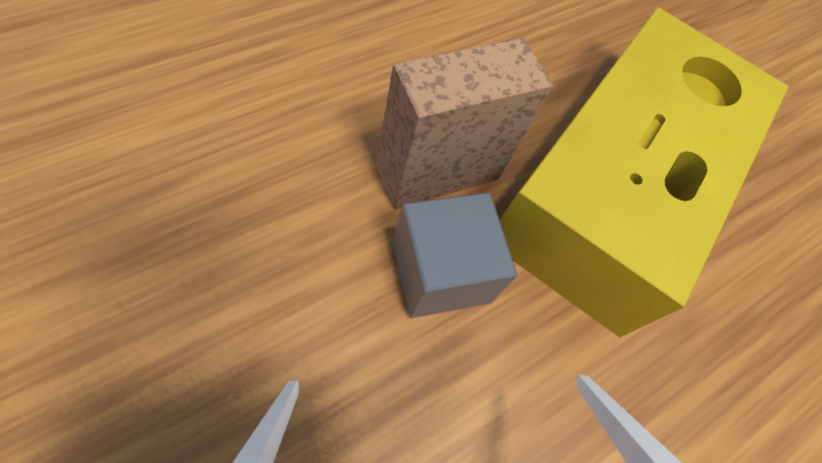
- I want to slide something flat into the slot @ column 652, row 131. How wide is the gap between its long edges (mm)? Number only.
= 5
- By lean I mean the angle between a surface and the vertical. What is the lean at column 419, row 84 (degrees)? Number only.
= 90
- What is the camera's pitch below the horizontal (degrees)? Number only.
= 63
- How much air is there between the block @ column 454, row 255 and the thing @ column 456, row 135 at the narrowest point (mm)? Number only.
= 15
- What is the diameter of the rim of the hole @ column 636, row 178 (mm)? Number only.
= 5
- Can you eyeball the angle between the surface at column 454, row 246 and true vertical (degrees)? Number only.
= 90
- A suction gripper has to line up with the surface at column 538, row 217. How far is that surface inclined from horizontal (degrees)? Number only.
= 90
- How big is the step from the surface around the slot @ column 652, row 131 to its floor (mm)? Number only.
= 3
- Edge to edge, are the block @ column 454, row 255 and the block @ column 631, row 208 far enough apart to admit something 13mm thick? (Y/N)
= N
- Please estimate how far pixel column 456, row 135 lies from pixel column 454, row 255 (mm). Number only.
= 45
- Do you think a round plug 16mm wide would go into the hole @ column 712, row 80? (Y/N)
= Y
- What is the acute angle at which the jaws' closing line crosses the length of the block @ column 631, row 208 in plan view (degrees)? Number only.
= 53
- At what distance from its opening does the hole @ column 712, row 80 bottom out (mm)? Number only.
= 11
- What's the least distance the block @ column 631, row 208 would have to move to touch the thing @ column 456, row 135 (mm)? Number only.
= 12
